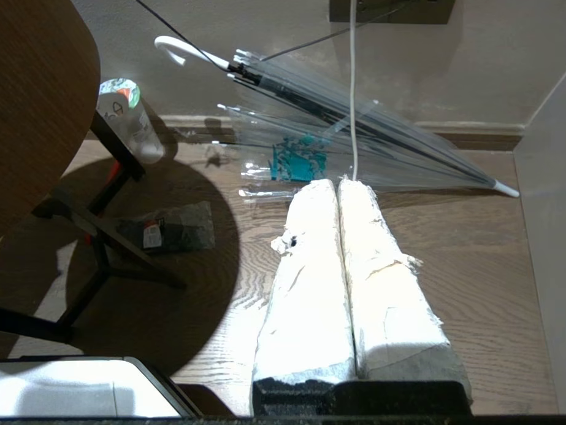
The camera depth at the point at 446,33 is 60.5 centimetres.
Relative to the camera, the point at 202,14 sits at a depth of 61.0 centimetres.
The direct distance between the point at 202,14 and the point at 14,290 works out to 64.3 centimetres.
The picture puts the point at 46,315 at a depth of 77.9 centimetres.
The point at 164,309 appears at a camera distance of 75.3 centimetres.
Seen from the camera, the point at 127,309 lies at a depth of 75.8 centimetres.
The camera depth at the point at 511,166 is 83.1 centimetres.
